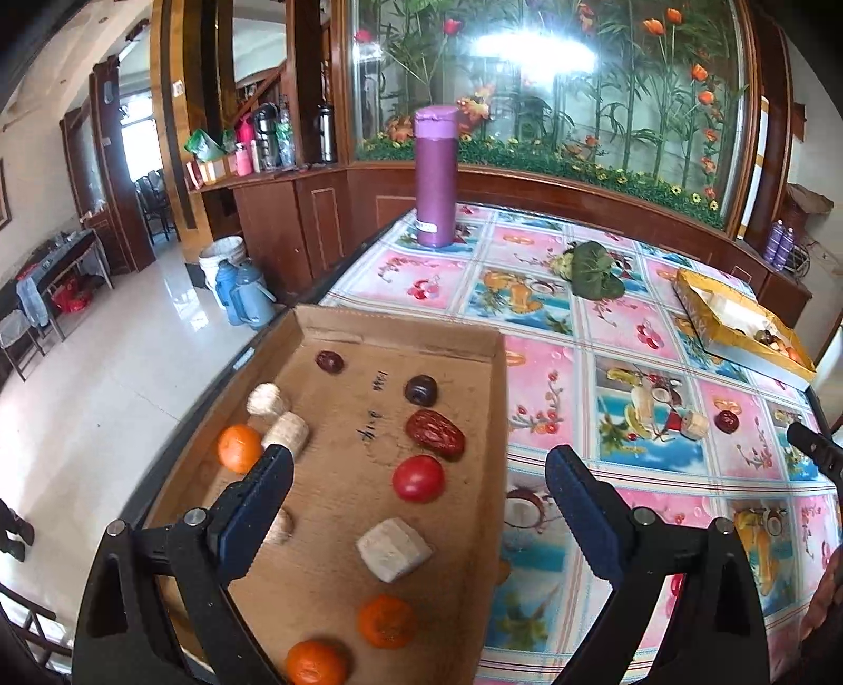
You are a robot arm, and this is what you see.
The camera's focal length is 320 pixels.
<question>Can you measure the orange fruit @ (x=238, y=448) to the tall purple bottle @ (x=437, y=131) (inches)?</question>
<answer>17.4 inches.</answer>
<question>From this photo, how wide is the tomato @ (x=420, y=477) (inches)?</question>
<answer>1.3 inches.</answer>
